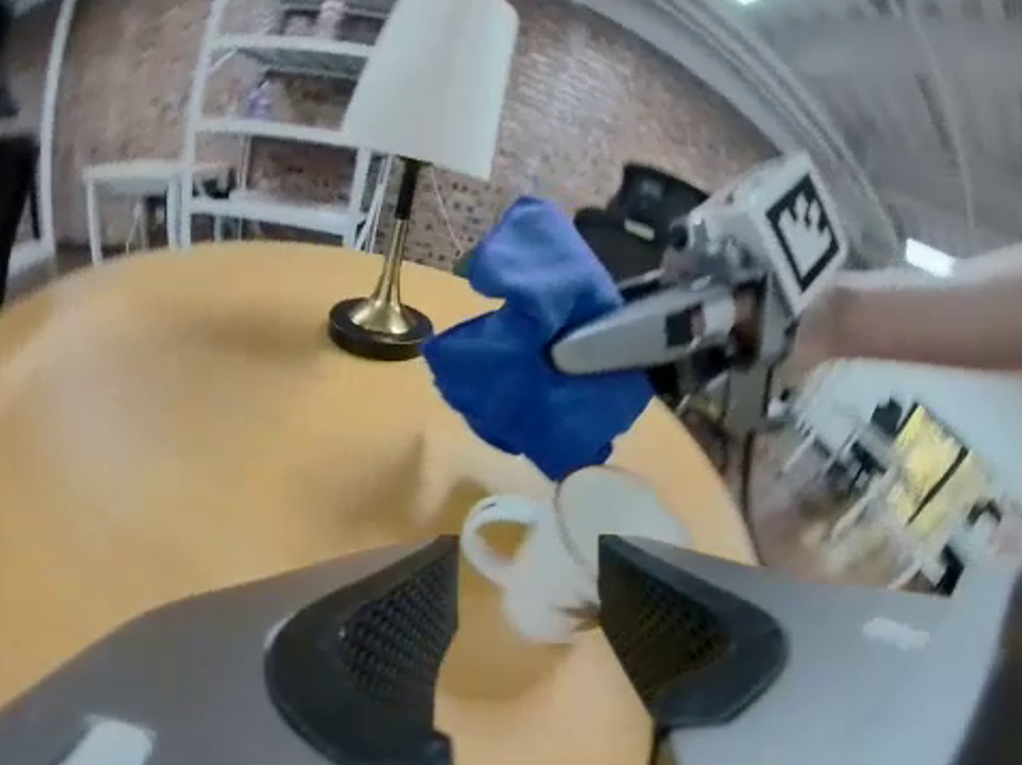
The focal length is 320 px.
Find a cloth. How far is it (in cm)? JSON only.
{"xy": [488, 362], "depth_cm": 17.4}
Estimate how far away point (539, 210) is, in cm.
16.8
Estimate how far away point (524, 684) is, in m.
0.138
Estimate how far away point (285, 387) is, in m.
0.250
